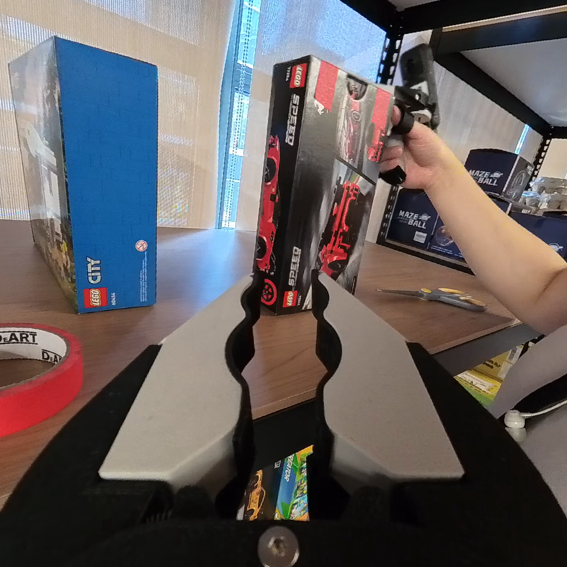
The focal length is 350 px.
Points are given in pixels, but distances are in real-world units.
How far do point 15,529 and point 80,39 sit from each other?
0.75 meters

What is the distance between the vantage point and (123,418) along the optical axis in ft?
0.24

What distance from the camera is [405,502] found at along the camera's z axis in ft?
0.19

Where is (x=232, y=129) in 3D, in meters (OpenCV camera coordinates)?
(-0.114, -0.338, 0.807)

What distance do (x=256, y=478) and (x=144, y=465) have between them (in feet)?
1.97

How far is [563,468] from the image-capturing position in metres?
0.17

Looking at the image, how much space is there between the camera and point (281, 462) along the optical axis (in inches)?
24.26

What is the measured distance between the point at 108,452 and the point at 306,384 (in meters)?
0.23

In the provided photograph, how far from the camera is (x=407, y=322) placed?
464mm

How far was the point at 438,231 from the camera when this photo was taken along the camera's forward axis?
109.1cm

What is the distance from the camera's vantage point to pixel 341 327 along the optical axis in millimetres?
100

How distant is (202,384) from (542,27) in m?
1.16

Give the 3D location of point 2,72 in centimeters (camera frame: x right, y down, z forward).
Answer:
(-42.2, -31.4, 55.6)

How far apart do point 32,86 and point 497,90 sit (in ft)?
5.11

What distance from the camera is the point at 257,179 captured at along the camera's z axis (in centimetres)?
88.9

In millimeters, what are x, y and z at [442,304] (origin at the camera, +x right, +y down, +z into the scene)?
(265, 39, 570)

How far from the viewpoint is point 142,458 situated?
0.212 ft
